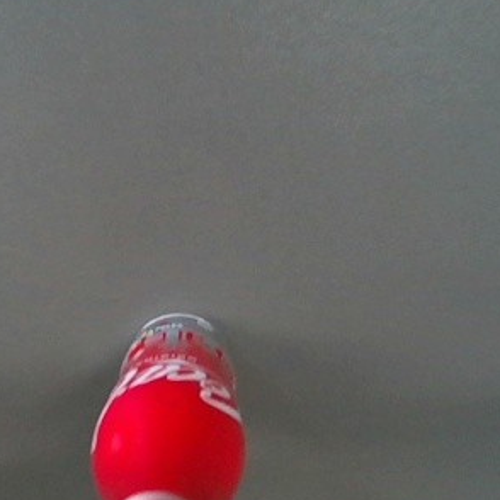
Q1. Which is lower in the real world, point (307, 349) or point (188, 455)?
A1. Point (307, 349) is lower.

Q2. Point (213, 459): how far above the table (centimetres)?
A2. It's 12.5 centimetres up.

